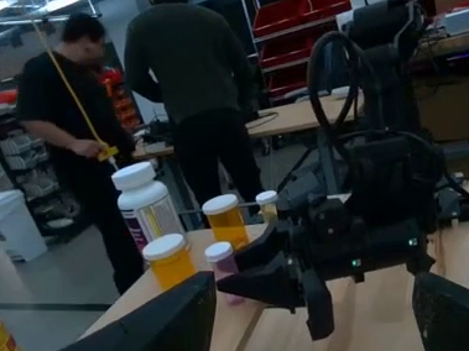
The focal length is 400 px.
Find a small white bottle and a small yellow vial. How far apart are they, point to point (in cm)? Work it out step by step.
Small white bottle: at (147, 208), depth ≈ 50.3 cm
Small yellow vial: at (166, 255), depth ≈ 41.8 cm
Offset across the image ≈ 7.2 cm
Depth offset = 50.3 − 41.8 = 8.5 cm
Straight-line distance = √(offset across the image² + depth offset²) = √(7.2² + 8.5²) = 11.1 cm
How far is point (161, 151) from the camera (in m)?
2.652
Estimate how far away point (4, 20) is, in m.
4.904
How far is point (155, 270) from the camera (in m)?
0.430
